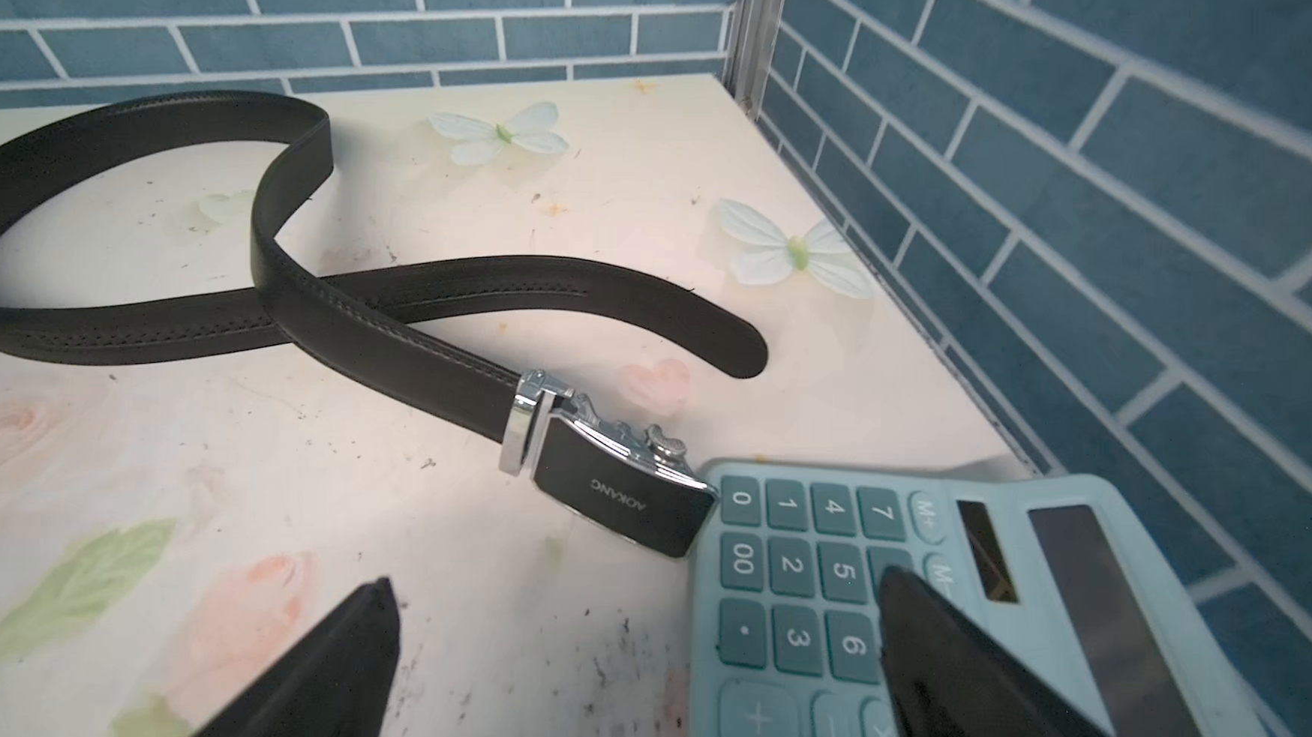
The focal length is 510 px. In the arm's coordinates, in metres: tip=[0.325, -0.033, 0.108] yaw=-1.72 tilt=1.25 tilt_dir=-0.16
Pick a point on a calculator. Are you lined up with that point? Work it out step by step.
Calculator: pixel (794, 543)
Going straight down, the gripper lands at: (607, 698)
Gap right in the image ≈ 0.067 m
Gap up in the image ≈ 0.043 m
Image right, in the arm's axes = (cos(yaw), sin(yaw)) = (cos(-1.72), sin(-1.72)) = (-0.149, -0.989)
Image up, in the arm's axes = (-sin(yaw), cos(yaw)) = (0.989, -0.149)
Move = gap right * image right + gap up * image up = 0.067 * (-0.149, -0.989) + 0.043 * (0.989, -0.149) = (0.033, -0.073) m
Goal = tip + move = (0.325, -0.033) + (0.033, -0.073) = (0.358, -0.106) m
Distance to move = sqrt(0.033^2 + (-0.073)^2) = 0.080 m
Lined up (within 0.02 m)? 0.080 >= 0.02, so no
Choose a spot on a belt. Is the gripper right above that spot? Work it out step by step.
Belt: pixel (441, 290)
Going straight down, the gripper lands at: (607, 698)
Gap right in the image ≈ -0.093 m
Gap up in the image ≈ 0.161 m
Image right, in the arm's axes = (cos(yaw), sin(yaw)) = (cos(-1.72), sin(-1.72)) = (-0.149, -0.989)
Image up, in the arm's axes = (-sin(yaw), cos(yaw)) = (0.989, -0.149)
Move = gap right * image right + gap up * image up = -0.093 * (-0.149, -0.989) + 0.161 * (0.989, -0.149) = (0.173, 0.068) m
Goal = tip + move = (0.325, -0.033) + (0.173, 0.068) = (0.498, 0.035) m
Distance to move = sqrt(0.173^2 + 0.068^2) = 0.186 m
Lined up (within 0.02 m)? 0.186 >= 0.02, so no
